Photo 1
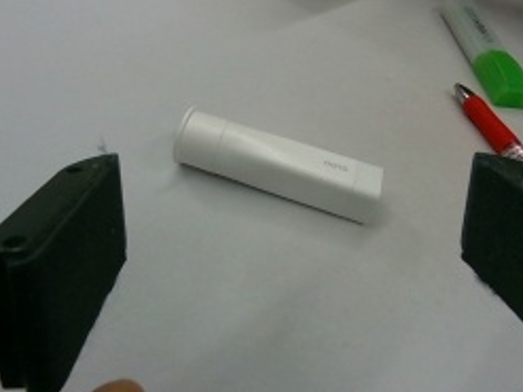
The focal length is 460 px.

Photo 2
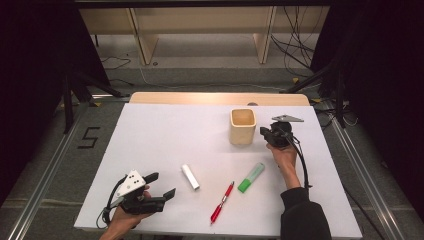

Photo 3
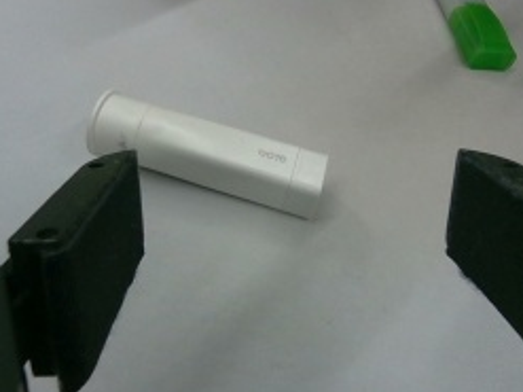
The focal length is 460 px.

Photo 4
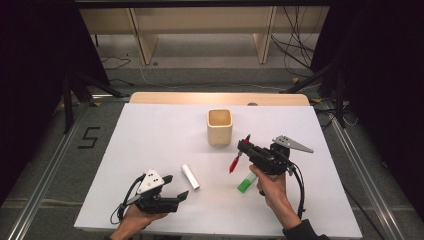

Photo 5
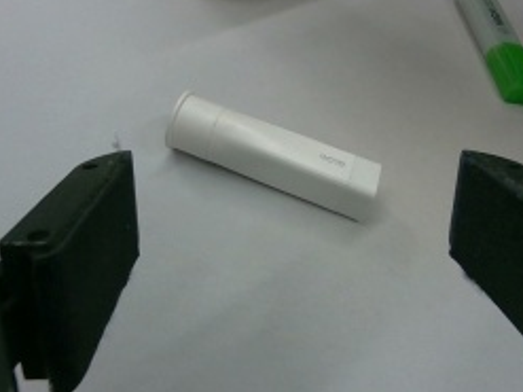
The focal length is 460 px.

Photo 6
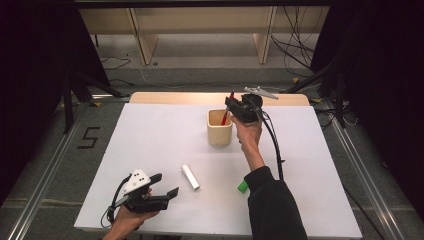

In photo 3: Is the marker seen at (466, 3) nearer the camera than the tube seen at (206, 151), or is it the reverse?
tube

